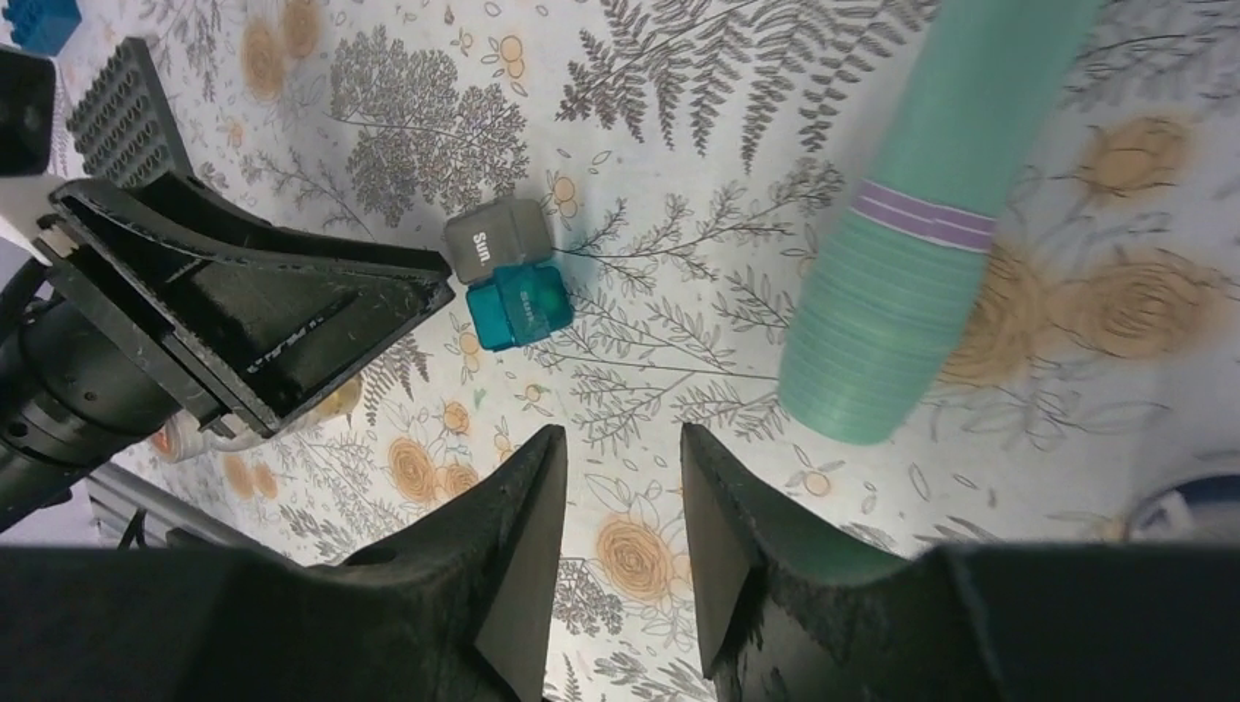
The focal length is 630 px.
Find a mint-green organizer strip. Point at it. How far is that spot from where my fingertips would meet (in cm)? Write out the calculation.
Where the fingertips would meet: pixel (622, 436), depth ≈ 14.9 cm
Mint-green organizer strip: pixel (907, 249), depth ≈ 15.7 cm
Ahead = object depth − fingertip depth = 15.7 − 14.9 = 0.8 cm
Right of the fingertips ≈ 7.1 cm
Down from the fingertips ≈ -4.5 cm
Total distance = √(ahead² + right² + down²) = √(0.8² + 7.1² + (-4.5)²) = 8.4 cm
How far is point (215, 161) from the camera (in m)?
0.388
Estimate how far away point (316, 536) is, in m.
0.437
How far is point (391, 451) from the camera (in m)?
0.365
